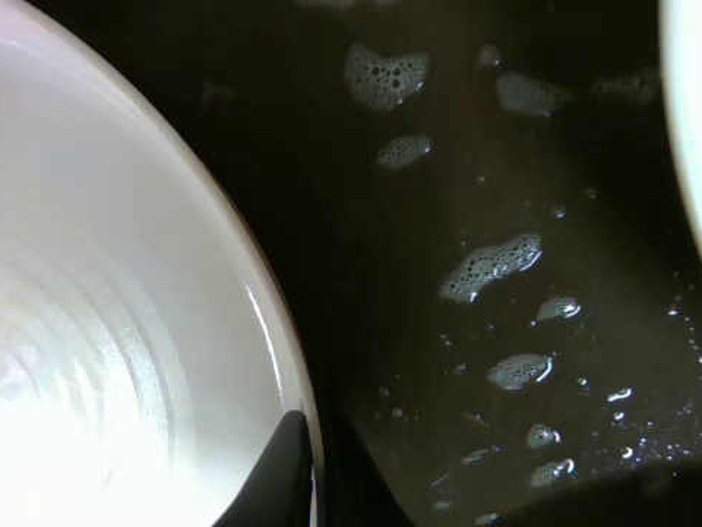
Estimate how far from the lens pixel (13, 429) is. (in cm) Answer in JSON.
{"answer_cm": 11.9}

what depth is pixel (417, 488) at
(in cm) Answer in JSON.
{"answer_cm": 10.1}

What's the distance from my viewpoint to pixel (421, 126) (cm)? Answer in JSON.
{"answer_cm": 8.2}

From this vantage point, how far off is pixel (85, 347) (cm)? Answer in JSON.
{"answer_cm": 10.9}

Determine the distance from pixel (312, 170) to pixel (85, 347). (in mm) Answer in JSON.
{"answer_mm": 72}

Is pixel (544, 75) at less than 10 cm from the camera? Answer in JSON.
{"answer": true}

